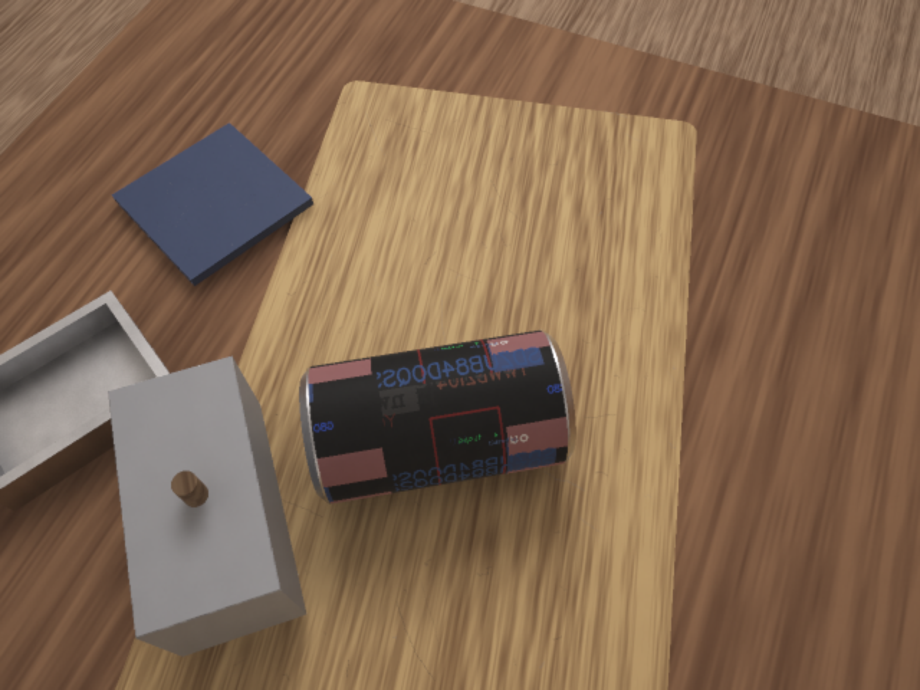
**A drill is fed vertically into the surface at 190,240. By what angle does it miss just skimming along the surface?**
90 degrees

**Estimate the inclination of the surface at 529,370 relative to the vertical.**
90 degrees

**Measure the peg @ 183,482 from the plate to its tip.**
16 mm

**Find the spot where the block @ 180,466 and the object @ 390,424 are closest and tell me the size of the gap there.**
21 mm

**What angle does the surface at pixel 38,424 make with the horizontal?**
0 degrees

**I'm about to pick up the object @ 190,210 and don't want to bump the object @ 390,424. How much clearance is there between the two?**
115 mm

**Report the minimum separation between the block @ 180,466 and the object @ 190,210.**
89 mm

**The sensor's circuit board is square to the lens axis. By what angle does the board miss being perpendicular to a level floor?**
61 degrees

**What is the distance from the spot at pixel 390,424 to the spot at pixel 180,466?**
94 mm

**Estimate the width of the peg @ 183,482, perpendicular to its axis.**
11 mm

